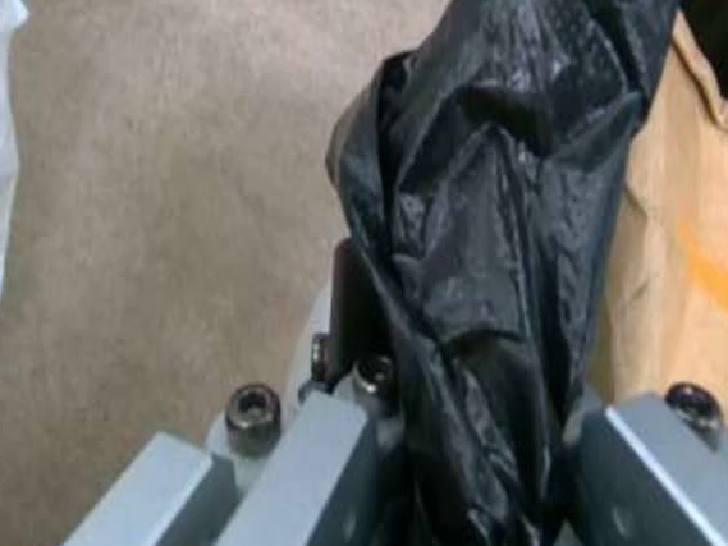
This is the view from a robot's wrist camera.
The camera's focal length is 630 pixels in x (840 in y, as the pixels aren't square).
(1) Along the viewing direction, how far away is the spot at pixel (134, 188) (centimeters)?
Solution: 62.4 cm
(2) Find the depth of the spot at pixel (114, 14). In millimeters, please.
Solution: 729 mm
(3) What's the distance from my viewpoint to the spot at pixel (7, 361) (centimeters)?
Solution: 50.0 cm
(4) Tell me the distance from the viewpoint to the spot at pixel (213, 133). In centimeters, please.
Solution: 70.3 cm
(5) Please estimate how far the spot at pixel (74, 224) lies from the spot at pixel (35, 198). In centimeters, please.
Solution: 3.9 cm
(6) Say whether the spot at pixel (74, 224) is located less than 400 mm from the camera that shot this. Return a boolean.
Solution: False
